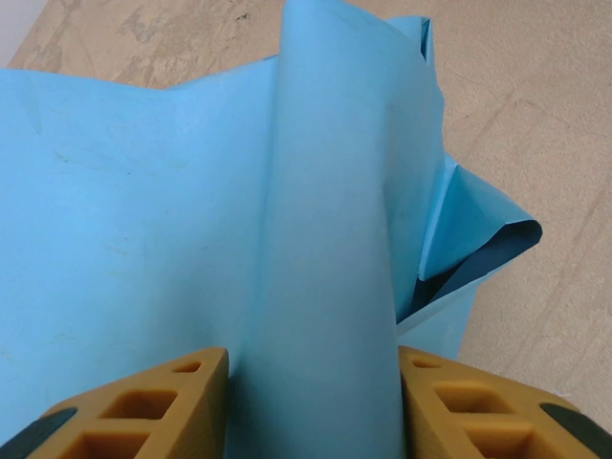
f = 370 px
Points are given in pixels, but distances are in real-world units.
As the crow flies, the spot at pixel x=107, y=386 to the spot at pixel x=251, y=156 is 69 millimeters.
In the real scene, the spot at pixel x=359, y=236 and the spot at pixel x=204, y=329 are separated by 51 millimeters, point to point.
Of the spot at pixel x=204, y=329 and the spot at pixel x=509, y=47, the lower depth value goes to the spot at pixel x=204, y=329.
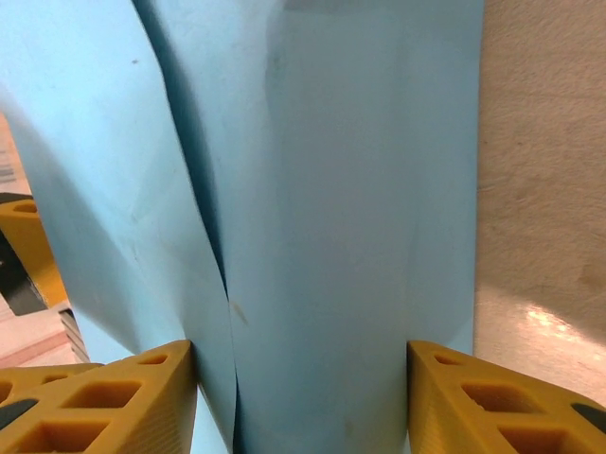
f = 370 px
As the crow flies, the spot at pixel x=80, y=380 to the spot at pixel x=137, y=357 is 12 millimeters.
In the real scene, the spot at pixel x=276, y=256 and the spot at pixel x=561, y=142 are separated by 70 millimeters, point to point.
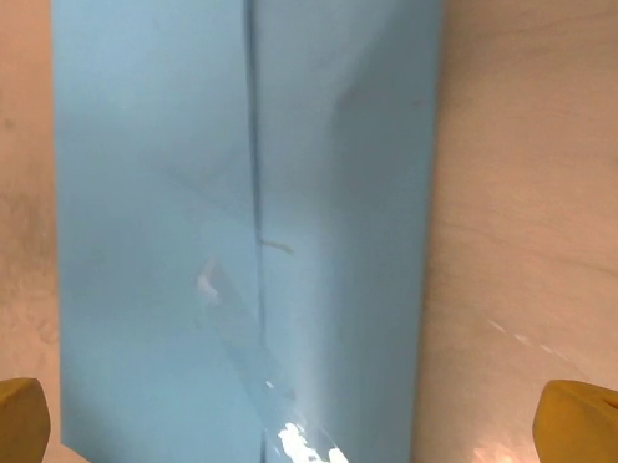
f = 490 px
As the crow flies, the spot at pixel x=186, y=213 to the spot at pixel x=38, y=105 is 284 millimeters.
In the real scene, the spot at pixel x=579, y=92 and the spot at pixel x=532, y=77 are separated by 16 millimeters, point to point.
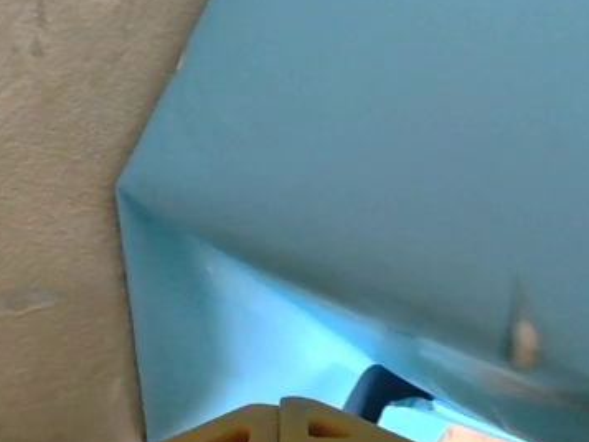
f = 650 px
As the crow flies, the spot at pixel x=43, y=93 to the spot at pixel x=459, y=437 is 184 millimeters.
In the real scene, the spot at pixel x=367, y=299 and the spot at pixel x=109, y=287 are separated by 39 millimeters, point to point.
